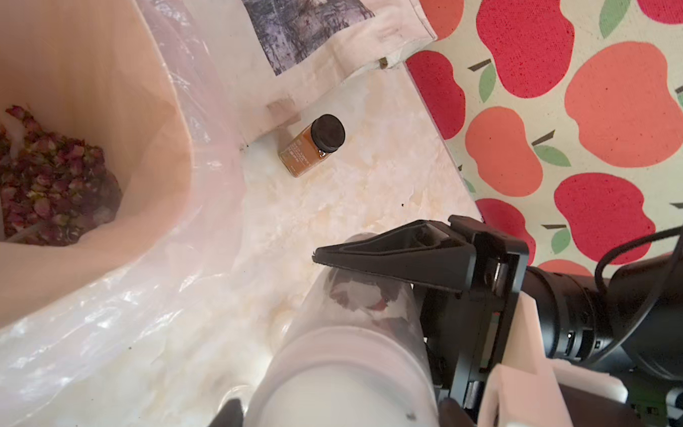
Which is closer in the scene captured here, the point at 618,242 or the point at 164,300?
the point at 164,300

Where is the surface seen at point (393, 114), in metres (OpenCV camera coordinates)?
(0.095, -0.172, 0.633)

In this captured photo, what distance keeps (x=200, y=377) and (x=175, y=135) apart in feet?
1.019

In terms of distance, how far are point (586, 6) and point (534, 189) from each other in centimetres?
30.3

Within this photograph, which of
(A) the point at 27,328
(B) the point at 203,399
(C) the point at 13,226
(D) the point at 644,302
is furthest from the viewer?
(B) the point at 203,399

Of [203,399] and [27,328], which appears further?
[203,399]

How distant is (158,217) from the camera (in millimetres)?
157

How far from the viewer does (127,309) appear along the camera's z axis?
0.158m

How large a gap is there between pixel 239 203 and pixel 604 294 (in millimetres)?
228

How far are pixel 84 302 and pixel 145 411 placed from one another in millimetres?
287

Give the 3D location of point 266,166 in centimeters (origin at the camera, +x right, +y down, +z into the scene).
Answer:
(-10.6, -6.1, 47.4)

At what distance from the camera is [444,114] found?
29.33 inches

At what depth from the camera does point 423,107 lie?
0.684 meters

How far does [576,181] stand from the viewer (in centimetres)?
62.4

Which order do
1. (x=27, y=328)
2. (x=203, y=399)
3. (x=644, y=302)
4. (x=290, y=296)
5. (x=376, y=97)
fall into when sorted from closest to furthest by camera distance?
(x=27, y=328) < (x=644, y=302) < (x=203, y=399) < (x=290, y=296) < (x=376, y=97)

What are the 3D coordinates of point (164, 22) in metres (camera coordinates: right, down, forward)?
(-0.091, -0.091, 0.174)

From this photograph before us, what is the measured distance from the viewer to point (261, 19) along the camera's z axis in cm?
43.3

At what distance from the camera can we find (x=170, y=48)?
0.172 meters

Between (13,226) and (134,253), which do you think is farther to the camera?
(13,226)

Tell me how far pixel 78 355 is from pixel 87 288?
0.036 m

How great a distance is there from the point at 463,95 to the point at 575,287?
0.573 metres

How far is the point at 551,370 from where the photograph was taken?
4.97 inches

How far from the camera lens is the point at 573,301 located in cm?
19.1
